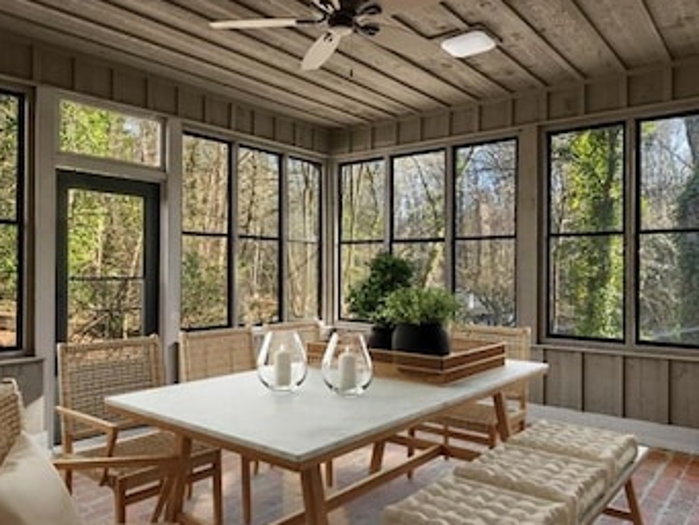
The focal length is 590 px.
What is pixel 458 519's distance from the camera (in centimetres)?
190

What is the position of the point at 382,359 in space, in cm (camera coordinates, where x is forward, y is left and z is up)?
(290, -15, -47)

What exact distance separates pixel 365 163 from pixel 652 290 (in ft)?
9.81

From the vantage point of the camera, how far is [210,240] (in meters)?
5.22

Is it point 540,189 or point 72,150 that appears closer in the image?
point 72,150

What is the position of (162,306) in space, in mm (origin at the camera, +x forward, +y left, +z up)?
(4764, 1541, -361)

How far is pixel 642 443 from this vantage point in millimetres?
4686

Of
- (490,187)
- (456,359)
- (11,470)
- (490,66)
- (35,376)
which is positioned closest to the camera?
(11,470)

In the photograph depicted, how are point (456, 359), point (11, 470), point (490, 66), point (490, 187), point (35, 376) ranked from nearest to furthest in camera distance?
point (11, 470) < point (456, 359) < point (35, 376) < point (490, 66) < point (490, 187)

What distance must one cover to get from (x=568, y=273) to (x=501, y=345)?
7.59 feet

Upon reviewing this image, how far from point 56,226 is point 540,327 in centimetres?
393

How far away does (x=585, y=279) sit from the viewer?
16.6 ft

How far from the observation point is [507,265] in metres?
5.43

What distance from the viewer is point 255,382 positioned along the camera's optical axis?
2721 millimetres

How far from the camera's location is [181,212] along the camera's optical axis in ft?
16.1

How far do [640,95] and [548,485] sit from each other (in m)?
3.67

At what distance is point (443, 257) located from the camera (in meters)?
5.81

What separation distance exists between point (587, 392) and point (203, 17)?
159 inches

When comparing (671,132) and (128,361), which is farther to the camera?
(671,132)

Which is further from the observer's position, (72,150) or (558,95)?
(558,95)

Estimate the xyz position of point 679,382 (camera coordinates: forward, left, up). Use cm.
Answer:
(461, -243, -89)

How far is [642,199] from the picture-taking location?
15.9 feet

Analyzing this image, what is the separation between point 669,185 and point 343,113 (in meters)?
2.91
